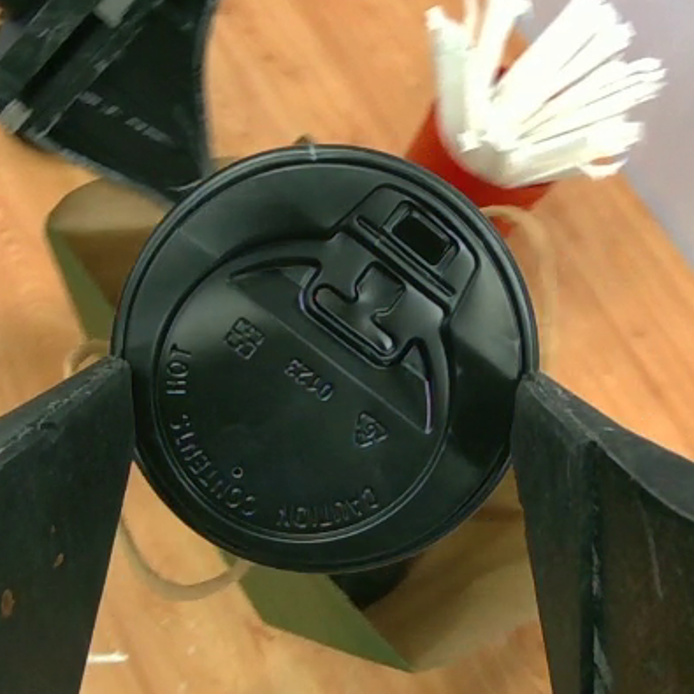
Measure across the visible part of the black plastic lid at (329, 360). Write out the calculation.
Real size ≈ 8.2 cm
Endpoints: (284, 150), (374, 564)
Size in the image = √((374 − 284)² + (564 − 150)²) = 424 px
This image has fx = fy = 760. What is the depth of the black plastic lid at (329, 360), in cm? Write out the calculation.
Distance = focal length × real size / size in the image = 760 × 8.2 / 424 = 14.7 cm
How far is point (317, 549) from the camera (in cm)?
14.4
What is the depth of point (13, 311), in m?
0.54
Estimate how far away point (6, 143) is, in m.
0.59
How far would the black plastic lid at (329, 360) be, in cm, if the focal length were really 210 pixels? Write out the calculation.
Distance = focal length × real size / size in the image = 210 × 8.2 / 424 = 4.1 cm
